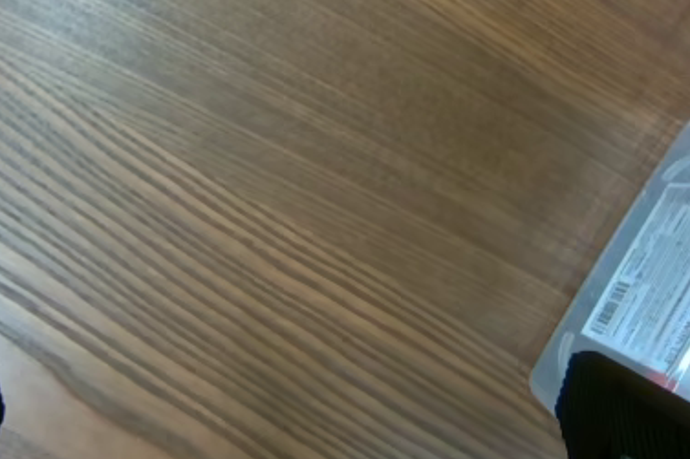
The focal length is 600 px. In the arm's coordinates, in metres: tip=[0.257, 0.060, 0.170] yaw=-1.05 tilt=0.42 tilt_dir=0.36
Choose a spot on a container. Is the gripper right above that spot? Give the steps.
Container: at (679, 308)
Going straight down, the gripper lands at: (254, 225)
Offset right in the picture ~ 0.161 m
Offset up in the picture ~ -0.022 m
Picture right, in the arm's axes = (cos(yaw), sin(yaw)) = (cos(-1.05), sin(-1.05)) = (0.498, -0.867)
Picture up, in the arm's axes = (-sin(yaw), cos(yaw)) = (0.867, 0.498)
Move = offset right * picture right + offset up * picture up = 0.161 * (0.498, -0.867) + (-0.022) * (0.867, 0.498) = (0.061, -0.151) m
Goal = tip + move = (0.257, 0.060) + (0.061, -0.151) = (0.318, -0.091) m
Distance to move = sqrt(0.061**2 + (-0.151)**2) = 0.163 m
Lined up (within 0.02 m)? 0.163 >= 0.02, so no
